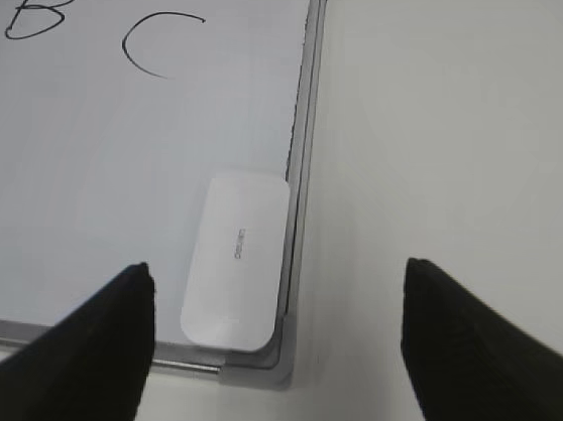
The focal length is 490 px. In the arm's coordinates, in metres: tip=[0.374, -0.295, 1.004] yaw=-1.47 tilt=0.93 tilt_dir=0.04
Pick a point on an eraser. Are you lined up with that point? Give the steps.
Eraser: pixel (237, 262)
Going straight down, the gripper lands at: (246, 401)
Gap right in the picture ≈ -0.008 m
Gap up in the picture ≈ 0.089 m
Picture right, in the arm's axes = (cos(yaw), sin(yaw)) = (cos(-1.47), sin(-1.47)) = (0.101, -0.995)
Picture up, in the arm's axes = (-sin(yaw), cos(yaw)) = (0.995, 0.101)
Move = gap right × picture right + gap up × picture up = -0.008 × (0.101, -0.995) + 0.089 × (0.995, 0.101) = (0.088, 0.017) m
New position = tip + move = (0.374, -0.295) + (0.088, 0.017) = (0.462, -0.278) m
Distance to move = √(0.088² + 0.017²) = 0.090 m
Lined up (within 0.02 m)? 0.090 ≥ 0.02, so no
